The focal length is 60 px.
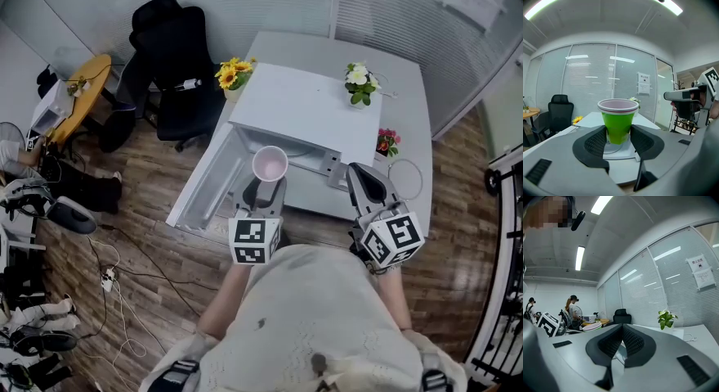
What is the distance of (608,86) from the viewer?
1.12 metres

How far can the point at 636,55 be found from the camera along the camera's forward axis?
4.059 ft

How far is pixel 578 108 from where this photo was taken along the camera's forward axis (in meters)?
1.00

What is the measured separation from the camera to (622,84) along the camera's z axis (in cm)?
118.2

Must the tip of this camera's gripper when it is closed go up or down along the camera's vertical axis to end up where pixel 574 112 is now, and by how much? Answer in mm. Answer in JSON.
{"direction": "down", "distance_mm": 252}

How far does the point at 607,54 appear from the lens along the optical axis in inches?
42.67

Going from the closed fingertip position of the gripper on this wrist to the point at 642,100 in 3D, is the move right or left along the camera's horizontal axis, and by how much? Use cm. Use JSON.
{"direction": "right", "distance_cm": 50.0}

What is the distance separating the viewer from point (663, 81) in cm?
150.7

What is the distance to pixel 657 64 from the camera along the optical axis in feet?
4.70

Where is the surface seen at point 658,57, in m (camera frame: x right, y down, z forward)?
(1.179, -1.225, 1.406)

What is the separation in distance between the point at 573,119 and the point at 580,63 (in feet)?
3.96

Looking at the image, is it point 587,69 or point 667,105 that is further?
point 667,105

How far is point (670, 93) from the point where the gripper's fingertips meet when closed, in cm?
17.4

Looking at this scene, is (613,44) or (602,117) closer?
(602,117)

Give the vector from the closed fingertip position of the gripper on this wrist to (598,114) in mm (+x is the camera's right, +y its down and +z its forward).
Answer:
(-183, 85, 331)

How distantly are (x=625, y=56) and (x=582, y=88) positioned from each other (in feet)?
3.89

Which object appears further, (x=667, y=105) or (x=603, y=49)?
(x=667, y=105)

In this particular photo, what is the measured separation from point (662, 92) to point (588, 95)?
189.9 centimetres

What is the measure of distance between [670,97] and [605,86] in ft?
3.55

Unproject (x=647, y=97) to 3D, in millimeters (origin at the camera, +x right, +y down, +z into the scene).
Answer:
(642, -22, 1336)

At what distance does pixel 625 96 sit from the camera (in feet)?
3.95

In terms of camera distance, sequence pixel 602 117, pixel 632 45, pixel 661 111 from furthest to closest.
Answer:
pixel 661 111, pixel 632 45, pixel 602 117

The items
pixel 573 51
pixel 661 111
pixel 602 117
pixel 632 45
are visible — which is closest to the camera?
pixel 602 117

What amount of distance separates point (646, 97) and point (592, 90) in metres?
1.23

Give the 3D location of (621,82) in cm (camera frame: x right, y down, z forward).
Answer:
(1.3, -31.4, 117.6)

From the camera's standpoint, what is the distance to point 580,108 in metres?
1.01

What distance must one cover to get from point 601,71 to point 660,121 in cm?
212.1
